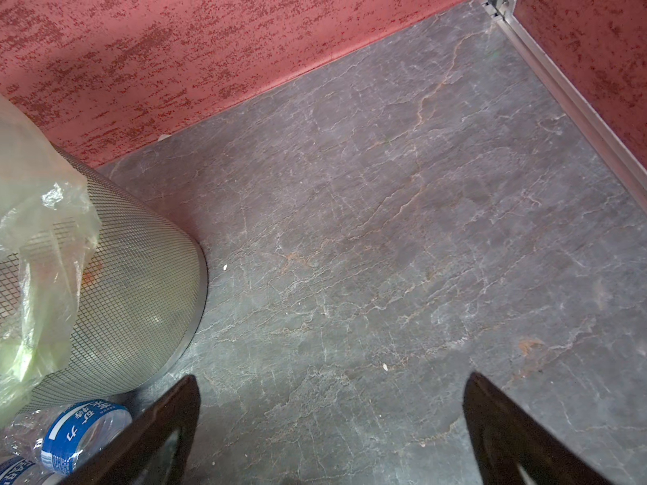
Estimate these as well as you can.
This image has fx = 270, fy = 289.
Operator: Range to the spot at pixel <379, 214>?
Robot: 33.1 cm
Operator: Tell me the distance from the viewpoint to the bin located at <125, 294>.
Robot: 26.5 cm
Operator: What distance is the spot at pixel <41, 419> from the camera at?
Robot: 30.3 cm
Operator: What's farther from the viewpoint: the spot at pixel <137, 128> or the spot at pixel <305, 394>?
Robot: the spot at pixel <137, 128>
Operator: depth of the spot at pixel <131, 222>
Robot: 28.2 cm
